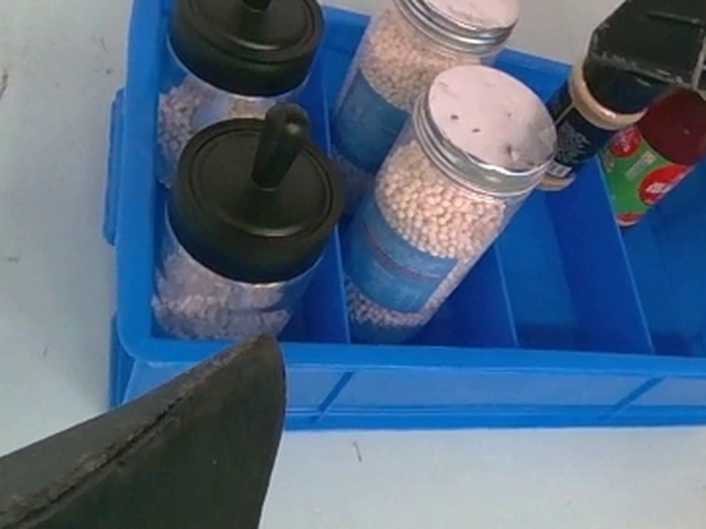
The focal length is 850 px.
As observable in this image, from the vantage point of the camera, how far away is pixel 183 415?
11.3cm

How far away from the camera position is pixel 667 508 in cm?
44.7

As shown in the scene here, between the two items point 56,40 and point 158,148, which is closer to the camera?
point 158,148

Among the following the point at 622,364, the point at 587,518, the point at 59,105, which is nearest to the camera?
the point at 622,364

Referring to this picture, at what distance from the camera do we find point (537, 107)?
1.125ft

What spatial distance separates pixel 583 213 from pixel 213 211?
254 millimetres

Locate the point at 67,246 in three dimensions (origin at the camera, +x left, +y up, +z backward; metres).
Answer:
(0.126, 0.008, -0.421)

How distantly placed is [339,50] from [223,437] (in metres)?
0.35

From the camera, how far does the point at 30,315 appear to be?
1.310 ft

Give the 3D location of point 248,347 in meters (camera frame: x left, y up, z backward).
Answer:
(0.015, -0.013, -0.140)

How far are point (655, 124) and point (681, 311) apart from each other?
126mm

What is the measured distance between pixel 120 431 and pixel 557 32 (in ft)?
1.95

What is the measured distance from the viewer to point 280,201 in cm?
32.7

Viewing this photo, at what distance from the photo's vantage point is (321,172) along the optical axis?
34.2 centimetres

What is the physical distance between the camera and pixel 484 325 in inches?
16.50

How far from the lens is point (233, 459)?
128 millimetres

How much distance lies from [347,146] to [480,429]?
0.524 feet

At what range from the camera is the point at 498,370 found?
360mm

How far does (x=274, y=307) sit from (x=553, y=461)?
0.18 meters

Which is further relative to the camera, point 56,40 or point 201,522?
point 56,40

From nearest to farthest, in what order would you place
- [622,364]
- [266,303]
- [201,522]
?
[201,522]
[266,303]
[622,364]

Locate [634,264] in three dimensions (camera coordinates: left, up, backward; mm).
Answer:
(-183, 0, -528)

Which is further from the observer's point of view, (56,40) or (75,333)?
(56,40)
